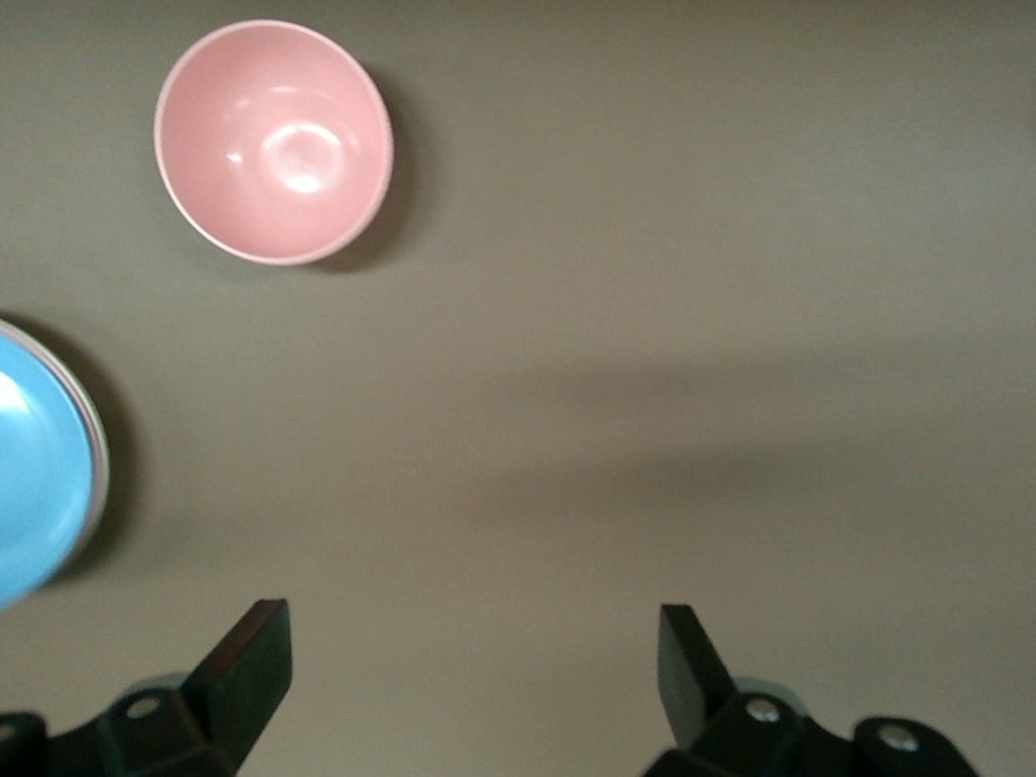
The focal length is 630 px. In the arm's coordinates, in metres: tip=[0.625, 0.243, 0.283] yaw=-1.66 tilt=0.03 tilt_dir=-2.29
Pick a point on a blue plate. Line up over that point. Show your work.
Blue plate: at (52, 437)
Where the gripper would land: (493, 421)
Offset right in the picture ≈ -0.302 m
Offset up in the picture ≈ -0.005 m
Picture right, in the arm's axes = (cos(yaw), sin(yaw)) = (cos(-1.66), sin(-1.66)) = (-0.089, -0.996)
Picture up, in the arm's axes = (-sin(yaw), cos(yaw)) = (0.996, -0.089)
Move = offset right × picture right + offset up × picture up = -0.302 × (-0.089, -0.996) + (-0.005) × (0.996, -0.089) = (0.022, 0.301) m
Goal = tip + move = (0.625, 0.243) + (0.022, 0.301) = (0.647, 0.544) m
Distance to move = √(0.022² + 0.301²) = 0.302 m
Lined up before moving (within 0.02 m)? 0.302 ≥ 0.02, so no
